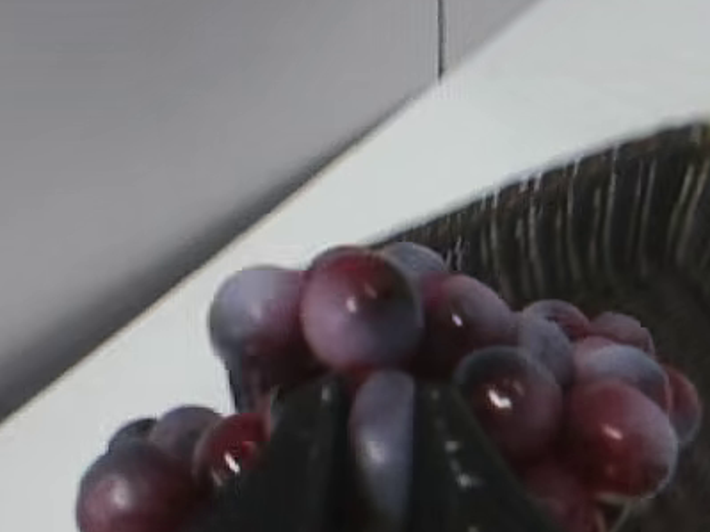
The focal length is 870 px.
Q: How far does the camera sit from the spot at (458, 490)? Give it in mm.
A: approximately 90 mm
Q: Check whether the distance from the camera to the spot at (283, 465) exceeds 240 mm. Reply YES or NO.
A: NO
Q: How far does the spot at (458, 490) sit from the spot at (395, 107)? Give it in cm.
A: approximately 61 cm
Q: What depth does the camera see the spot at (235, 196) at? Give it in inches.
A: approximately 24 in
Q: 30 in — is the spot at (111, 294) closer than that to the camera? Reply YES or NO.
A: YES
